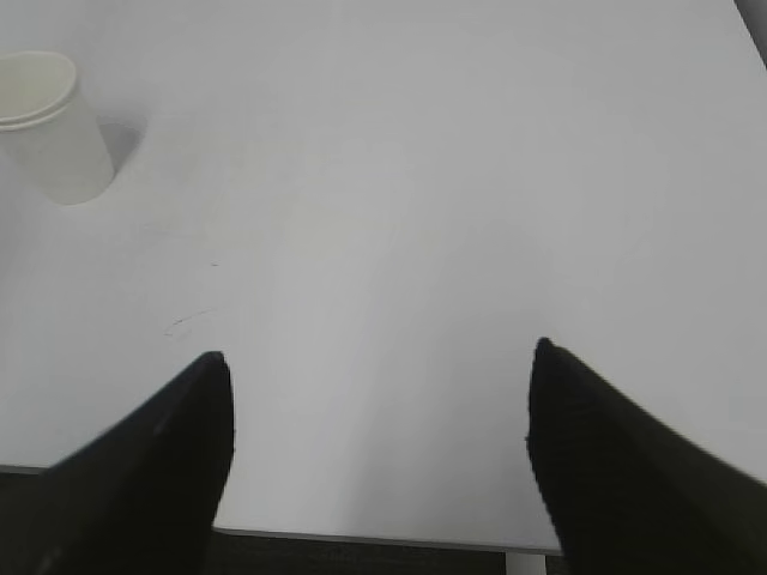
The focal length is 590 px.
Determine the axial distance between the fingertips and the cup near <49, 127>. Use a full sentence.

In the gripper's forward direction, the gap from the tips to the cup near <49, 127> measures 29.6 cm.

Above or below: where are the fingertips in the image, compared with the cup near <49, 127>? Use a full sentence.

In the image, the fingertips are below the cup near <49, 127>.

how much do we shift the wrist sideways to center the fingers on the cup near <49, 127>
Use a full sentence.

The lateral move that lines the hand up with the cup near <49, 127> is 21.0 cm left.

